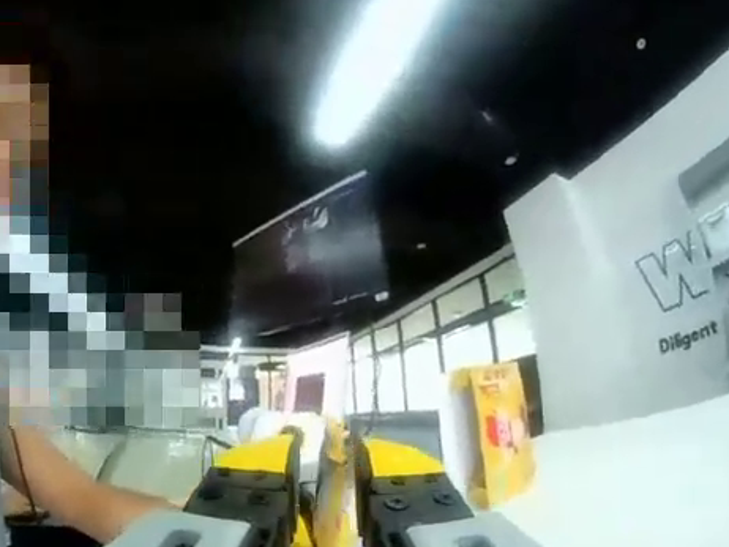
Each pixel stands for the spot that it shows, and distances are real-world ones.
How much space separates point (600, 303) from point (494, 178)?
4.673ft

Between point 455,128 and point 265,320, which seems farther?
point 455,128

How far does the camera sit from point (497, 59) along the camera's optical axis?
1786mm

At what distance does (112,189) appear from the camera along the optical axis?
2034mm

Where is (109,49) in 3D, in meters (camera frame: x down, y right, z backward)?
(-1.367, -1.455, -1.179)

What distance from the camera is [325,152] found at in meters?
2.295

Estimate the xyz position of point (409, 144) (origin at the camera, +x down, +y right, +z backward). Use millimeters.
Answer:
(-975, 355, -2369)

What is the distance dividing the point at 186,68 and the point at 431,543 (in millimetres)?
2208

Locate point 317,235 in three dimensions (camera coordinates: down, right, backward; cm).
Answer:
(-10.0, -12.2, -87.2)

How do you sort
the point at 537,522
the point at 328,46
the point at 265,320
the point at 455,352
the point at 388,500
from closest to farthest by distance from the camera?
the point at 388,500 → the point at 537,522 → the point at 265,320 → the point at 328,46 → the point at 455,352

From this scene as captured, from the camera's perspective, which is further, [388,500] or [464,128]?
[464,128]

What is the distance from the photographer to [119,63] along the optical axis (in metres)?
1.288

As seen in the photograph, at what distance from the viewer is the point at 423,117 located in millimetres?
2174

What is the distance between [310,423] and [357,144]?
2.300 meters

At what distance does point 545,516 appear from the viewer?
0.305 m

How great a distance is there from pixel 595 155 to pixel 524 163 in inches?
27.05

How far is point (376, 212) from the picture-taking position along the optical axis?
0.806m

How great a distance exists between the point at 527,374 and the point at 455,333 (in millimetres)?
1308

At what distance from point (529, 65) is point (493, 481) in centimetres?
247.9

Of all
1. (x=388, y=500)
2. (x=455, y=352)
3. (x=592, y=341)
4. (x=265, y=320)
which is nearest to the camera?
(x=388, y=500)

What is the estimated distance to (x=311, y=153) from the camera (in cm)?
227.3

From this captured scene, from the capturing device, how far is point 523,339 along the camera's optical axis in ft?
10.417

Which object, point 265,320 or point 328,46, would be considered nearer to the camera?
point 265,320
